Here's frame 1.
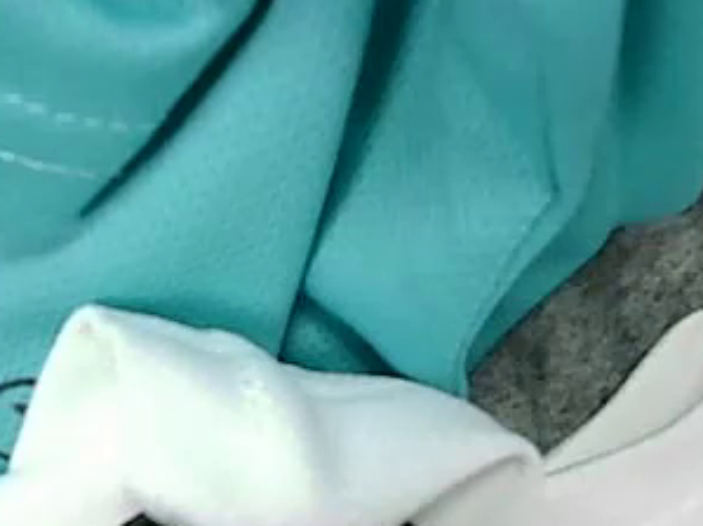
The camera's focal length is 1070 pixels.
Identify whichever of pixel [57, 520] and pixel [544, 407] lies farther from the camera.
pixel [544, 407]
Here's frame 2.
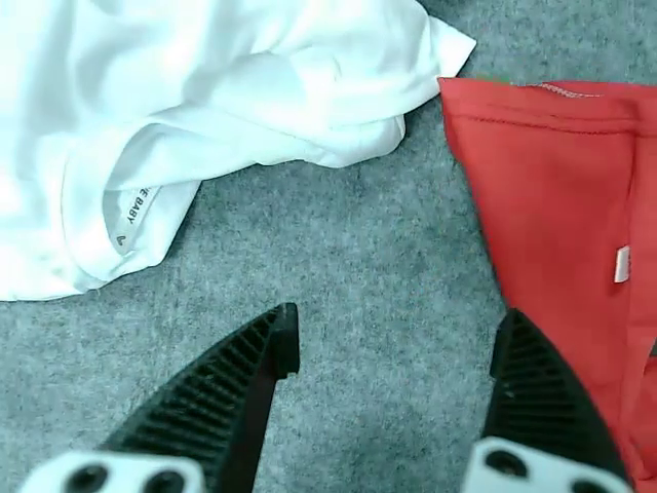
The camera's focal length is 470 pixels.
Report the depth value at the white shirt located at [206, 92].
19.9 cm
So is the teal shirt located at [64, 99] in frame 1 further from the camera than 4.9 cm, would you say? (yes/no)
yes
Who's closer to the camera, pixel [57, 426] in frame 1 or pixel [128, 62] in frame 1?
pixel [128, 62] in frame 1
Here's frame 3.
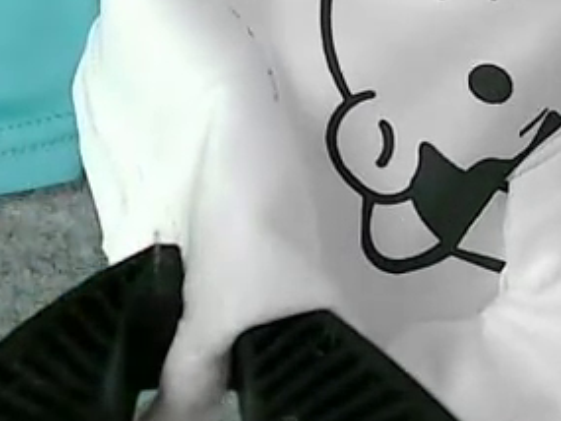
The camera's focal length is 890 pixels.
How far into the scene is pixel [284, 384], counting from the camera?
10.5 cm
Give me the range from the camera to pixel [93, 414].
9.6 cm
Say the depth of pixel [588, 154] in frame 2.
22.7 cm
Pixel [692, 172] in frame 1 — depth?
10.8 cm
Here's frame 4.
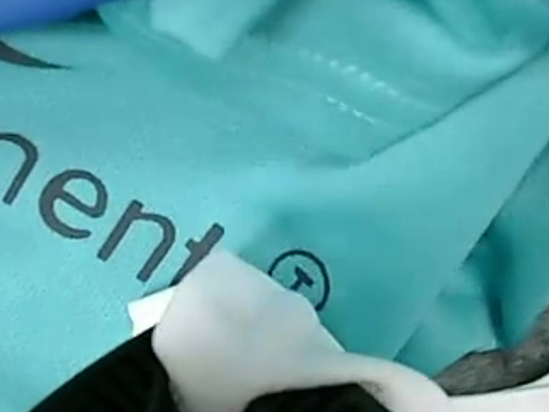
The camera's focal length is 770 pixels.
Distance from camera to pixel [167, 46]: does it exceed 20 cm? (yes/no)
no
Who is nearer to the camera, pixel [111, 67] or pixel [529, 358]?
pixel [111, 67]
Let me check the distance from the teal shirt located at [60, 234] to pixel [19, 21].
5.9 cm
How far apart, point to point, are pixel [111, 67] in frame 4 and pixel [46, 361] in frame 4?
5.9 cm
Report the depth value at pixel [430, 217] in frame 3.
22.9 cm
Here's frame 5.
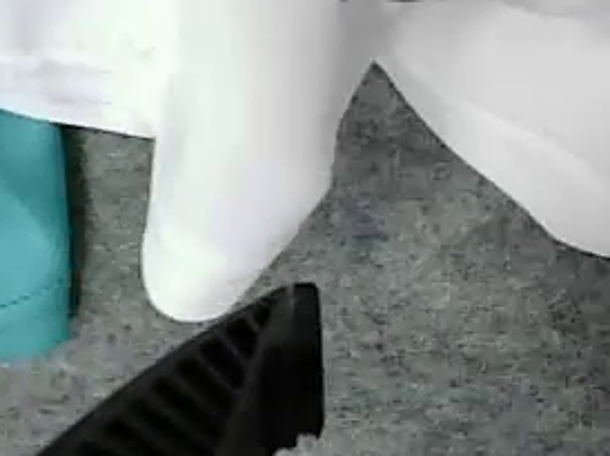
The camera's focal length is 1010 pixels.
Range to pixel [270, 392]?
11.9 cm
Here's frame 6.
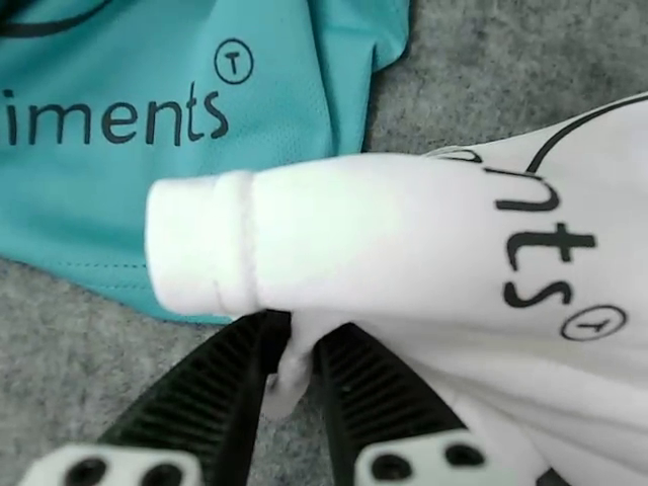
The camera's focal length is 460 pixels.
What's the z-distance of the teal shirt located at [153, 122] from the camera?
14.0 cm
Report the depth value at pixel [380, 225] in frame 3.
22.5 cm
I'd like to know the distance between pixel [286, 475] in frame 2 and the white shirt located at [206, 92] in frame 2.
18.9 cm
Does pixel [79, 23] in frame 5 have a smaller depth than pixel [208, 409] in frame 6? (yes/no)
no
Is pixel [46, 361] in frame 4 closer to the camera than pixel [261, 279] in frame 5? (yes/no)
yes
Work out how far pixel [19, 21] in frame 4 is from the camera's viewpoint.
8.7 cm
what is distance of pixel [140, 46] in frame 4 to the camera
10.0 cm
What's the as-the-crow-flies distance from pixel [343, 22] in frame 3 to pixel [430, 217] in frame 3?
5.5 cm
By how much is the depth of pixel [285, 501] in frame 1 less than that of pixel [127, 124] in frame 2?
9.3 cm
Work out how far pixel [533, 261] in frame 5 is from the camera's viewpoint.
21.2 cm
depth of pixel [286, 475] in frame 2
23.9 cm
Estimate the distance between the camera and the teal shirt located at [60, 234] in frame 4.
13.8 cm
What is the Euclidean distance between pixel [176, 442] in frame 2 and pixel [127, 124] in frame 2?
15.7 cm
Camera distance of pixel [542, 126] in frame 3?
23.1 cm
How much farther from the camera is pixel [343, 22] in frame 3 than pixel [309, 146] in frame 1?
10.4 cm
